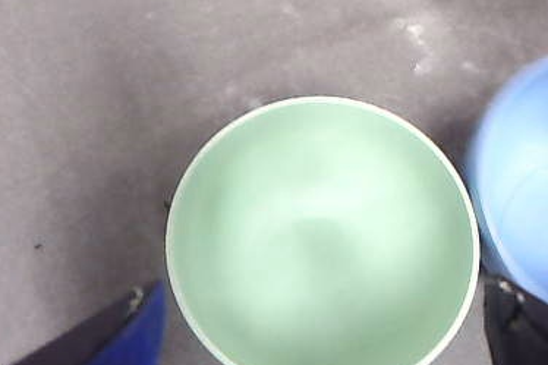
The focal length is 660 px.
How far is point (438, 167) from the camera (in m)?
0.341
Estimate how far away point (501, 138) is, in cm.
41.2
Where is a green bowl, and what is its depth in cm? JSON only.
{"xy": [323, 244], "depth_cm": 39.1}
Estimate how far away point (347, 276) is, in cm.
38.4
